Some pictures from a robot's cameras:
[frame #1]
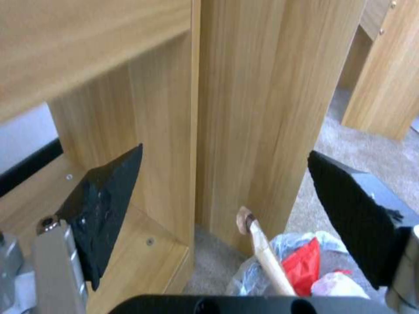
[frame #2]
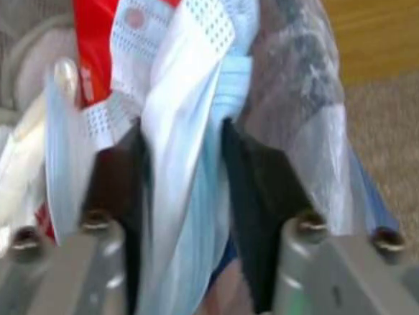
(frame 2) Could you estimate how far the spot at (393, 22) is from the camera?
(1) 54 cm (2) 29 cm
(1)
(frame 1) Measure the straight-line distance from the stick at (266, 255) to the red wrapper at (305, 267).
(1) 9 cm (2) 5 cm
(2)
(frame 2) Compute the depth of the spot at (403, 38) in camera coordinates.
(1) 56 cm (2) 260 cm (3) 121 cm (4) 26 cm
(1)
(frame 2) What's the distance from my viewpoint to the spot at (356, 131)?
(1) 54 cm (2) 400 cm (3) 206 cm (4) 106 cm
(1)
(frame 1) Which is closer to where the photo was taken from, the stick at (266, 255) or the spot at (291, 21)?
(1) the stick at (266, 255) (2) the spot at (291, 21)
(1)
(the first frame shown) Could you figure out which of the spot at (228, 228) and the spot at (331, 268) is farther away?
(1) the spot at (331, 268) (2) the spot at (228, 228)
(2)
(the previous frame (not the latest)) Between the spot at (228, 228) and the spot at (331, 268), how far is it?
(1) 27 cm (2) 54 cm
(1)
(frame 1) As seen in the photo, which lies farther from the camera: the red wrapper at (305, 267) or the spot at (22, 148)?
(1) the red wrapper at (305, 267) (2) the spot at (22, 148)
(2)
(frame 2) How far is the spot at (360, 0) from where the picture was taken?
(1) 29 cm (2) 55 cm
(2)
